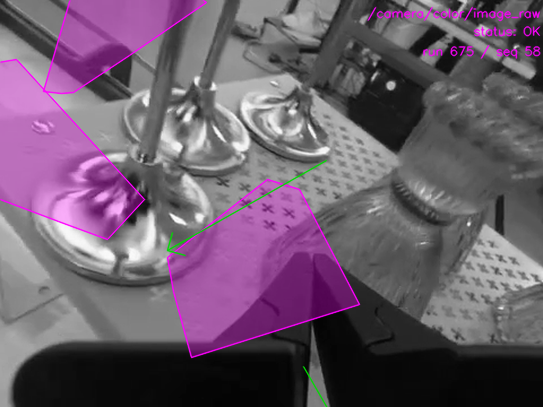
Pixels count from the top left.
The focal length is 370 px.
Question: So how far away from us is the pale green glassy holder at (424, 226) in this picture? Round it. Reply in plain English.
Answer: Estimated at 0.16 m.

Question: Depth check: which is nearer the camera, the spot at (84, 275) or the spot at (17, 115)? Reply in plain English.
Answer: That would be the spot at (84, 275).

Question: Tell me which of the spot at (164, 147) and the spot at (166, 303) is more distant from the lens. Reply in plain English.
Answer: I'd go with the spot at (164, 147).

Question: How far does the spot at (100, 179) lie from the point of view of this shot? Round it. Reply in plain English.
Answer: Roughly 0.14 m from the viewpoint.

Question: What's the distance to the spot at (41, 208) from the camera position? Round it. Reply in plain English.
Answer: 0.13 m or so.

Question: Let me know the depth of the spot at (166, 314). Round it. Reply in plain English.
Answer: It's about 0.12 m away.

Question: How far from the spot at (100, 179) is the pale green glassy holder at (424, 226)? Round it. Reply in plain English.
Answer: They're about 0.13 m apart.

